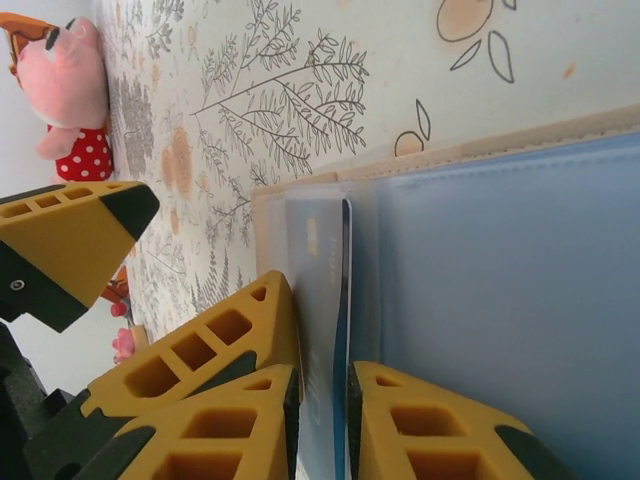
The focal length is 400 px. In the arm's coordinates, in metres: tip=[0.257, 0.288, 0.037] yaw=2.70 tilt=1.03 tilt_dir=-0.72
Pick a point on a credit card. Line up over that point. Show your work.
Credit card: pixel (330, 300)
Going straight down, the gripper lands at: (388, 359)
Offset right in the image: about -0.018 m
Offset up in the image: about 0.012 m
Image right, in the arm's axes = (cos(yaw), sin(yaw)) = (cos(2.70), sin(2.70)) = (-0.904, 0.427)
Image up, in the arm's axes = (-sin(yaw), cos(yaw)) = (-0.427, -0.904)
Move = offset right * image right + offset up * image up = -0.018 * (-0.904, 0.427) + 0.012 * (-0.427, -0.904) = (0.011, -0.019) m
New position = tip + move = (0.257, 0.288) + (0.011, -0.019) = (0.268, 0.269) m
Distance to move = sqrt(0.011^2 + (-0.019)^2) = 0.022 m
Lined up already (within 0.02 m)? 0.022 >= 0.02, so no
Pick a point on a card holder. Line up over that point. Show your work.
Card holder: pixel (500, 280)
Going straight down, the gripper lands at: (388, 359)
Offset right in the image: about 0.027 m
Offset up in the image: about 0.029 m
Image right, in the arm's axes = (cos(yaw), sin(yaw)) = (cos(2.70), sin(2.70)) = (-0.904, 0.427)
Image up, in the arm's axes = (-sin(yaw), cos(yaw)) = (-0.427, -0.904)
Move = offset right * image right + offset up * image up = 0.027 * (-0.904, 0.427) + 0.029 * (-0.427, -0.904) = (-0.037, -0.015) m
New position = tip + move = (0.257, 0.288) + (-0.037, -0.015) = (0.220, 0.273) m
Distance to move = sqrt((-0.037)^2 + (-0.015)^2) = 0.040 m
Lined up already (within 0.02 m)? 0.040 >= 0.02, so no
